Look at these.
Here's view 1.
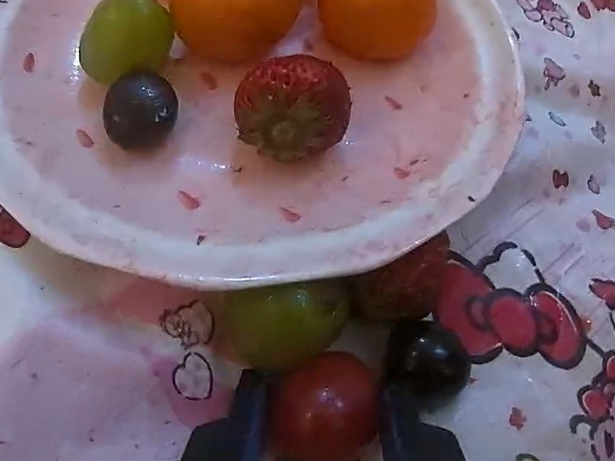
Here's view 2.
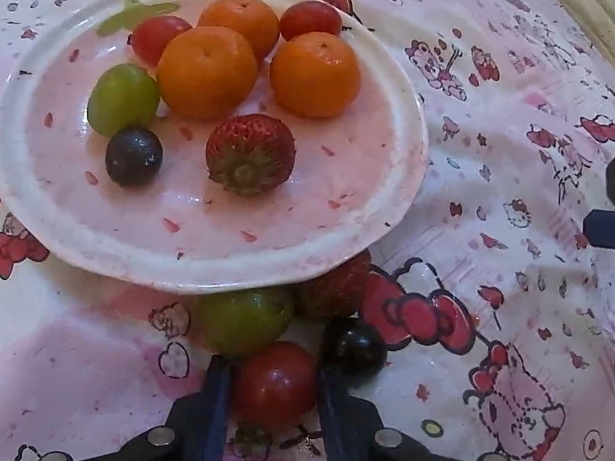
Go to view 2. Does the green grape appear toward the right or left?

Left.

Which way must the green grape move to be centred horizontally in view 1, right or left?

Right.

